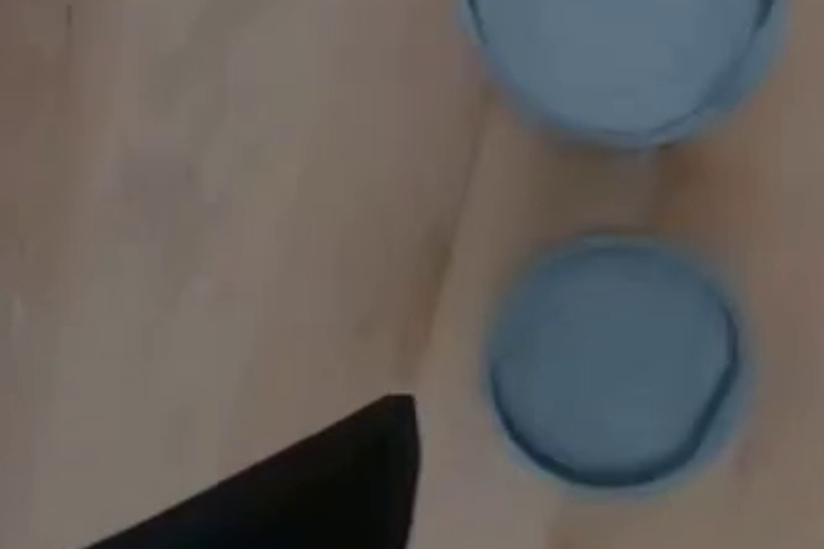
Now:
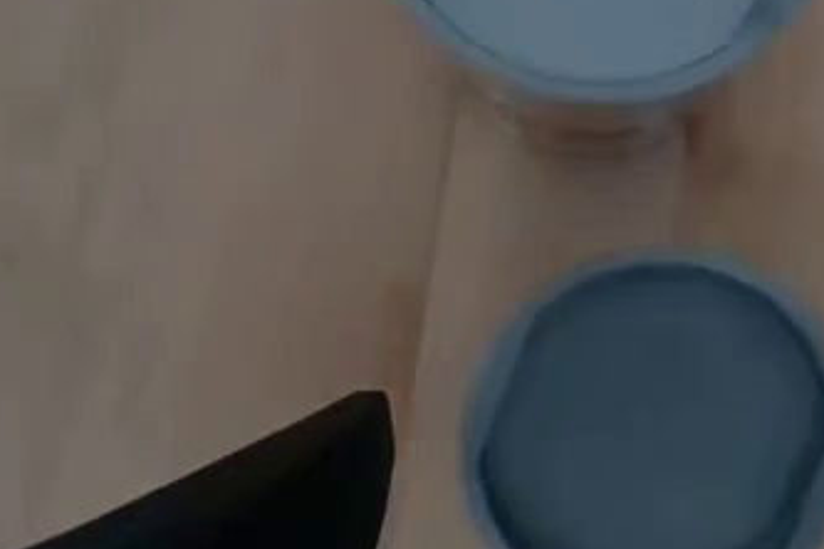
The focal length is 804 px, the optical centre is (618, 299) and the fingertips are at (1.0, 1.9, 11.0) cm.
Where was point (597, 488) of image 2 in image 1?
[572, 396]
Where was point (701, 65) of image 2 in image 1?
[670, 128]
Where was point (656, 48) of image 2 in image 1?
[641, 111]
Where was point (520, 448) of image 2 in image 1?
[519, 364]
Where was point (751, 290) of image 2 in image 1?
[692, 272]
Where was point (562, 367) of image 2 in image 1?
[555, 311]
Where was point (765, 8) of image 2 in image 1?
[719, 97]
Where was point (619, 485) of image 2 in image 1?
[587, 396]
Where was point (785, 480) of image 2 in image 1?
[704, 399]
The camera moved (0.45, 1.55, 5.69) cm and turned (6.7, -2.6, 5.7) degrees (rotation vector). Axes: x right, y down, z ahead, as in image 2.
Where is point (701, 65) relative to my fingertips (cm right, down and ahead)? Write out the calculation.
Match in image 1: (670, 128)
Lens distortion: small
With the camera's turn undone = (670, 128) rotated by (-6.7, 2.6, -5.7) degrees = (693, 218)
Disparity in y = 218 − 65 = 153 px
Pixels from centre = 218 − 299 = -81 px
Depth = (focal length × move down − pixels from centre × move ahead) / disparity = (804 × 1.55 − (-81) × 5.69) / 153 = (1246.2 − (-460.89)) / 153 = 1707.09 / 153 = 11.2 cm
Right of the camera = (x − centre x) × depth / focal length = (701 − 618) × 11.2 / 804 = 1.2 cm
Down from the camera = (y − centre y) × depth / focal length = (65 − 299) × 11.2 / 804 = -3.3 cm
Offset = (right, down, depth) − fingertips = (1.2, -3.3, 11.2) − (1.0, 1.9, 11.0) = (0.2, -5.2, 0.2) cm
Between the fingers? no
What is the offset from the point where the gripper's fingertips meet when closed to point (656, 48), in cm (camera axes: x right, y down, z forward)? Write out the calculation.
Match in image 1: (641, 111)
Lens distortion: small
With the camera's turn undone = (641, 111) rotated by (-6.7, 2.6, -5.7) degrees = (663, 204)
Disparity in y = 204 − 48 = 156 px
Pixels from centre = 204 − 299 = -95 px
Depth = (focal length × move down − pixels from centre × move ahead) / disparity = (804 × 1.55 − (-95) × 5.69) / 156 = (1246.2 − (-540.55)) / 156 = 1786.75 / 156 = 11.5 cm
Right of the camera = (x − centre x) × depth / focal length = (656 − 618) × 11.5 / 804 = 0.5 cm
Down from the camera = (y − centre y) × depth / focal length = (48 − 299) × 11.5 / 804 = -3.6 cm
Offset = (right, down, depth) − fingertips = (0.5, -3.6, 11.5) − (1.0, 1.9, 11.0) = (-0.5, -5.5, 0.5) cm
Between the fingers? no
